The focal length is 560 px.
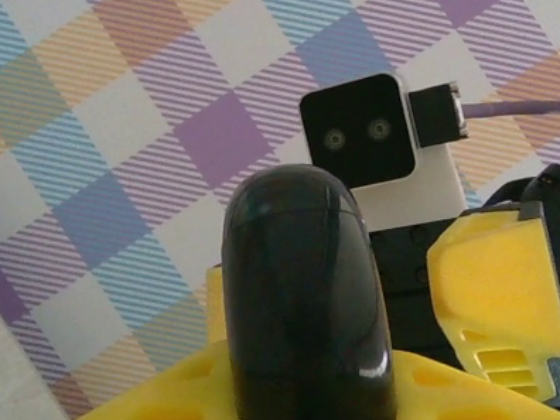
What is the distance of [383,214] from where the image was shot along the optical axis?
0.223m

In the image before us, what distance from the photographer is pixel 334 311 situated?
0.063m

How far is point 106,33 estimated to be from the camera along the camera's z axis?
669 millimetres

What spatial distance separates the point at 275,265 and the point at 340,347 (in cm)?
1.2

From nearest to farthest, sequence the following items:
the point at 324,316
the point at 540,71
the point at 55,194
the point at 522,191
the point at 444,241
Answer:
the point at 324,316 < the point at 444,241 < the point at 522,191 < the point at 540,71 < the point at 55,194

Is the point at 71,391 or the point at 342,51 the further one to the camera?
the point at 71,391

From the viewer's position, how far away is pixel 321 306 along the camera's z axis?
0.063 metres

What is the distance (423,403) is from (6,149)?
714 millimetres

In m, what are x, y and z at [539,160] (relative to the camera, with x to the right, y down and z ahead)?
(0.316, -0.060, 0.653)

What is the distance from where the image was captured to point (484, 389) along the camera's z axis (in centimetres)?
7.1

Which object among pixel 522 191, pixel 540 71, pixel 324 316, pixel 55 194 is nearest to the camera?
pixel 324 316

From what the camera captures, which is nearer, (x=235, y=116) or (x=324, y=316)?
(x=324, y=316)

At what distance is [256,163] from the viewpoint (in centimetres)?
67.2

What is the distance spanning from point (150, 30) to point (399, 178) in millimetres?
540

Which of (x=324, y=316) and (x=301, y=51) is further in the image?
(x=301, y=51)

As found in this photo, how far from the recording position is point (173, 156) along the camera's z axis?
0.676 m

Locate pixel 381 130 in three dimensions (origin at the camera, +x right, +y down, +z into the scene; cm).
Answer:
(3.8, -3.0, 20.7)

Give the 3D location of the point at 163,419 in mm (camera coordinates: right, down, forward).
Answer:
(-14, 26, 71)

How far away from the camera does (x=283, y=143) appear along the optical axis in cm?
66.8

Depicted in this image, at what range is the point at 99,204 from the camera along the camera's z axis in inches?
26.95

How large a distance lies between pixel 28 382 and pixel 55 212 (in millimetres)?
197
